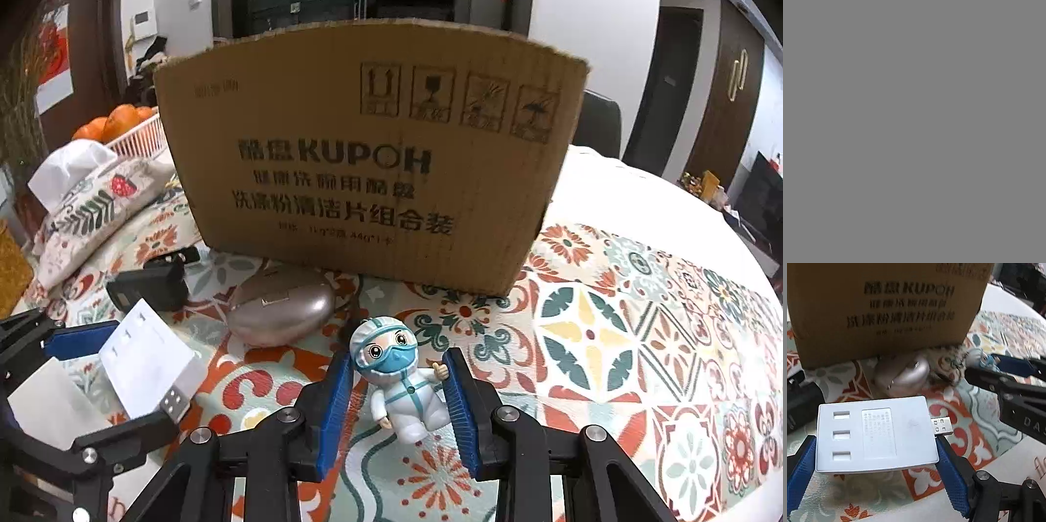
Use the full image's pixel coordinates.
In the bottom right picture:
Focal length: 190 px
depth reading for the white USB hub at (874, 434) (cm) = 10.6
the surface at (996, 389) camera depth (cm) = 14.3
extra depth of the surface at (947, 274) over the surface at (880, 431) (cm) = 5.4
the surface at (953, 287) camera depth (cm) = 17.8
